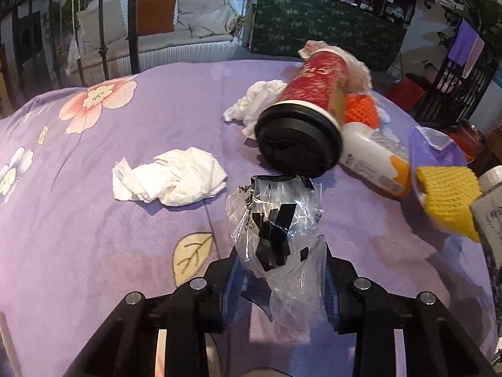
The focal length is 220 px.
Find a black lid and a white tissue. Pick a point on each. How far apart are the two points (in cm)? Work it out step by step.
Black lid: pixel (298, 140), depth ≈ 19.4 cm
White tissue: pixel (181, 177), depth ≈ 19.7 cm
Gap in the image plane ≈ 11.4 cm
Depth gap = 19.7 − 19.4 = 0.3 cm
Straight-line distance = √(gap in the image plane² + depth gap²) = √(11.4² + 0.3²) = 11.4 cm
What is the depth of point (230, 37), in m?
1.075
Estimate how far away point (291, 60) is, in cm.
193.3
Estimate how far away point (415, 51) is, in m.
2.038
